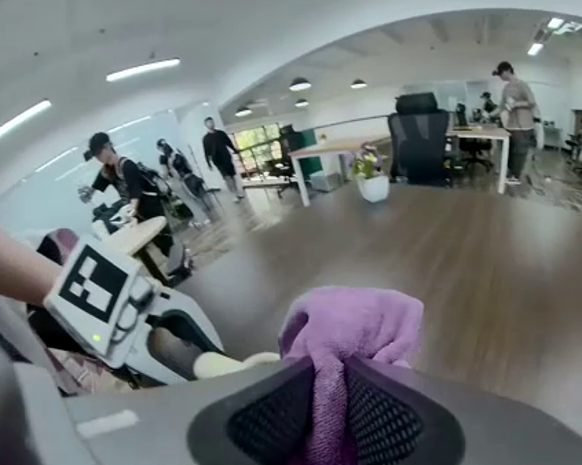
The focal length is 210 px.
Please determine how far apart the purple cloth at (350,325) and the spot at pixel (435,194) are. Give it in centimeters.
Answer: 55.9 cm
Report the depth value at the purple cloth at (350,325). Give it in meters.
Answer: 0.096 m
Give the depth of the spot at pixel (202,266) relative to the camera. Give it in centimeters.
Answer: 234.6 cm
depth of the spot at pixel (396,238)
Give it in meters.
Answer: 0.363 m
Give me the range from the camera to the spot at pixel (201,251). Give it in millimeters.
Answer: 2761 mm
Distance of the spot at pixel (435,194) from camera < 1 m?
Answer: yes
